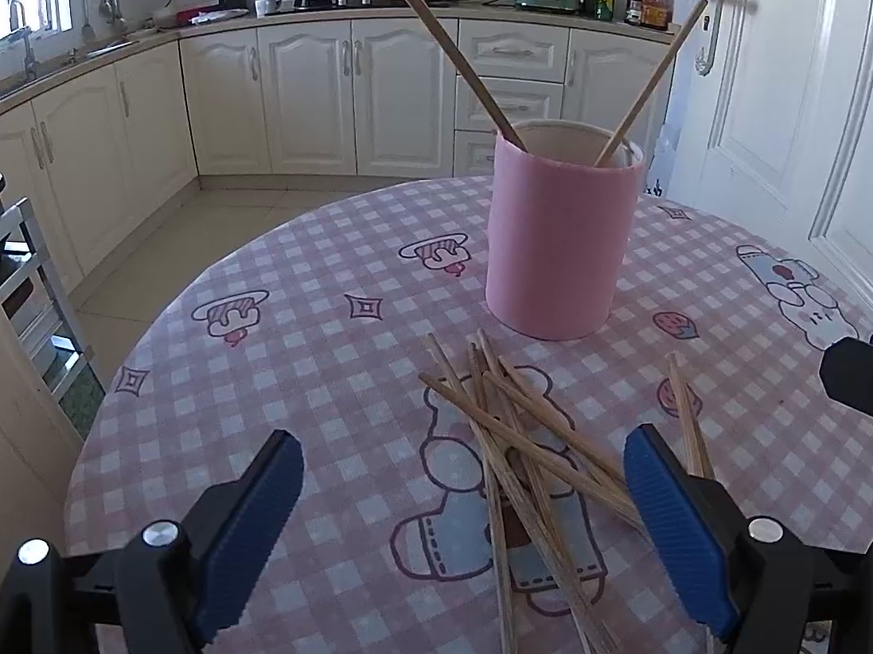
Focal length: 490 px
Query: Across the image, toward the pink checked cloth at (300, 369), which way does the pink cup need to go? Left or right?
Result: left
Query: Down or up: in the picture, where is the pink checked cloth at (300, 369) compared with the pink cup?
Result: down
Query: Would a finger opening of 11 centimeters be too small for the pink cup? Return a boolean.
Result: false
